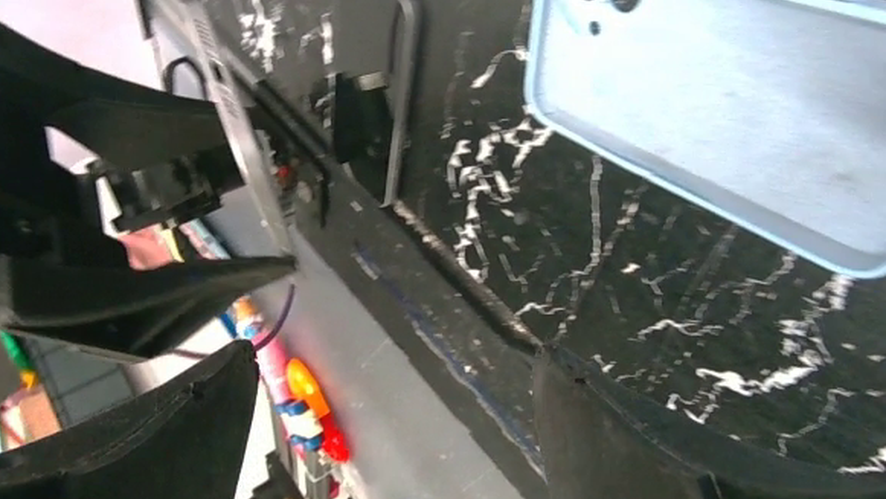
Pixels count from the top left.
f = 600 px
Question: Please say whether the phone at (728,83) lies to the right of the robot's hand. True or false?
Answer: true

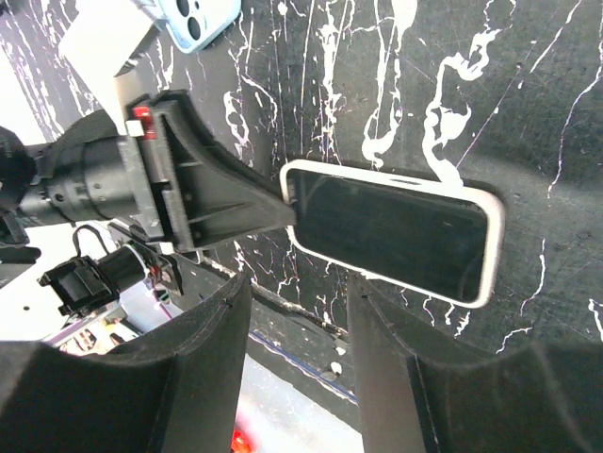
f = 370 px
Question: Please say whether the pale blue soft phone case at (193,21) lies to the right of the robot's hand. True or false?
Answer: false

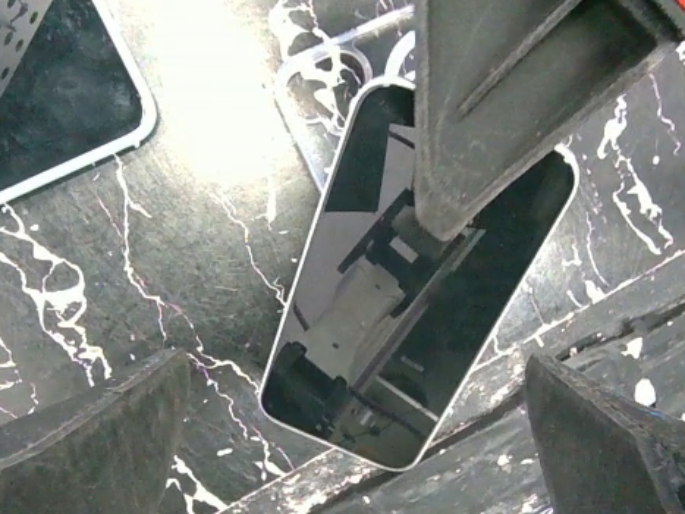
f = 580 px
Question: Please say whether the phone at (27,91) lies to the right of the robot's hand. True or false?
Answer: false

